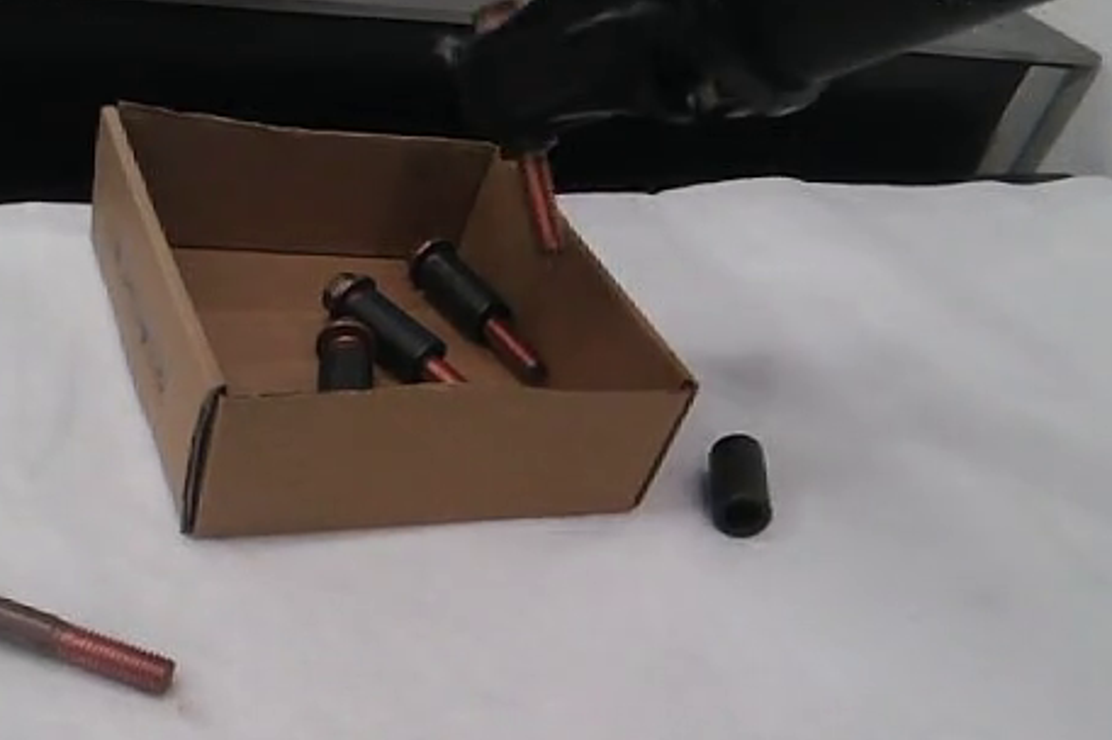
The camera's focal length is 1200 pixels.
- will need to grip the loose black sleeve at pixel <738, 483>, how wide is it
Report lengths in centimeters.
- 2.0 cm
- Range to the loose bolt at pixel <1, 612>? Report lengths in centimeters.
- 28.3 cm
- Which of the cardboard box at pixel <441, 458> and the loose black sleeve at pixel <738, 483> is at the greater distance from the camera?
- the loose black sleeve
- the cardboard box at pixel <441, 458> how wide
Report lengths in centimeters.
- 16.7 cm
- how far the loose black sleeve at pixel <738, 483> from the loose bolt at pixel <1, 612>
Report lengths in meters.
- 0.232 m
